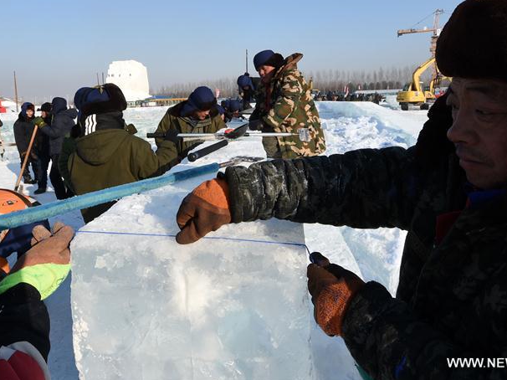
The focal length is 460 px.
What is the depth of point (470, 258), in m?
1.359
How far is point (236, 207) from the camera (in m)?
1.619
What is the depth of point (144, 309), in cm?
163.5
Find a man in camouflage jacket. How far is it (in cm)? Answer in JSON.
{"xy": [285, 107], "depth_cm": 404.3}
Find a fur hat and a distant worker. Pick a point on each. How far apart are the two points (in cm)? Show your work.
Fur hat: at (103, 100), depth ≈ 321.6 cm
Distant worker: at (110, 150), depth ≈ 312.0 cm
Difference across the image ≈ 35.7 cm
Depth difference = 321.6 − 312.0 = 9.6 cm
Total distance = √(difference across the image² + depth difference²) = √(35.7² + 9.6²) = 37.0 cm
